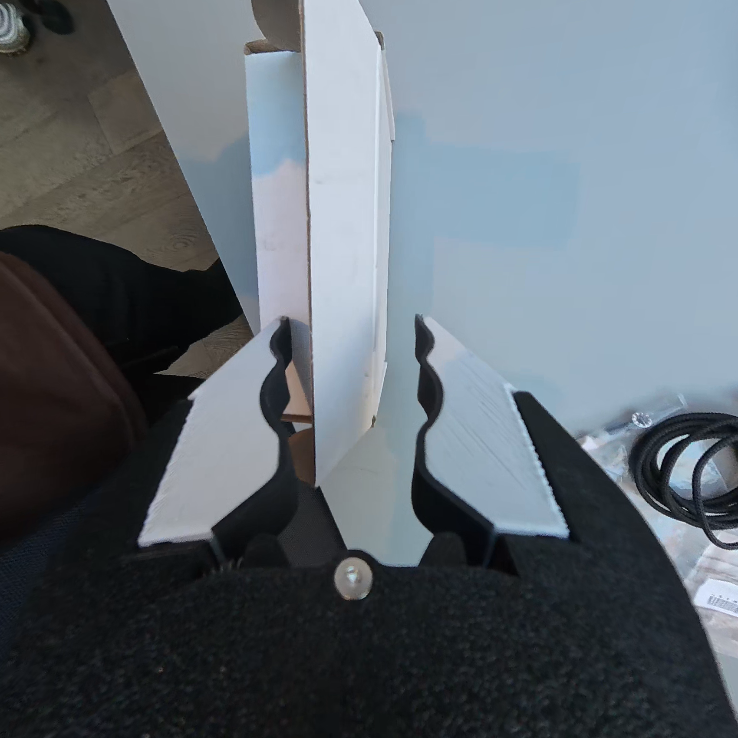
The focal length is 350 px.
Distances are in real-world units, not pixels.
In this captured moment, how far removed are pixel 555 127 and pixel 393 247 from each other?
0.12 metres

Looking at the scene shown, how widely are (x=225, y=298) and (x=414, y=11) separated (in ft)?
1.96

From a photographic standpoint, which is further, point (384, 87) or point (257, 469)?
point (384, 87)

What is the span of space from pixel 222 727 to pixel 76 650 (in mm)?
25

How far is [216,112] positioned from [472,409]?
25.9 cm

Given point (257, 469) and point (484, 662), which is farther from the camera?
point (257, 469)

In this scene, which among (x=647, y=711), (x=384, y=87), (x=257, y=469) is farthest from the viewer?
(x=384, y=87)

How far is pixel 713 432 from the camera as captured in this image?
0.770ft

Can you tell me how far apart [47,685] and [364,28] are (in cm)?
17.2

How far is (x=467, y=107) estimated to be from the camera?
8.18 inches

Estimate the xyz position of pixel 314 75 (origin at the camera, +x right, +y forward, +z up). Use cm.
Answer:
(-1.5, 9.3, 8.2)

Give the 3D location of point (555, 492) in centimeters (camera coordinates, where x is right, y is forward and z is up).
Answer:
(3.6, 7.1, -2.4)

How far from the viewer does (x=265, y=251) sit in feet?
0.47

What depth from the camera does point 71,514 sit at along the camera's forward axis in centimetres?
17.0

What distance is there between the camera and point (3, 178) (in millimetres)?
981

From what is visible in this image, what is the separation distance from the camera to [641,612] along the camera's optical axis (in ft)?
0.18

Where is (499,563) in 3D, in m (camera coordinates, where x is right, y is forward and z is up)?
(0.023, 0.065, -0.034)

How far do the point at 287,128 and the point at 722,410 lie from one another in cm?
31.8

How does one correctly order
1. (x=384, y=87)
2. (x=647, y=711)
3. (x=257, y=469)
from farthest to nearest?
(x=384, y=87), (x=257, y=469), (x=647, y=711)

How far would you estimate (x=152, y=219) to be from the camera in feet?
3.21

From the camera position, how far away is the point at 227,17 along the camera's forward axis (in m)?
0.20

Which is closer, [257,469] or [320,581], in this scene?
[320,581]

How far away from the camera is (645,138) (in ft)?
0.67
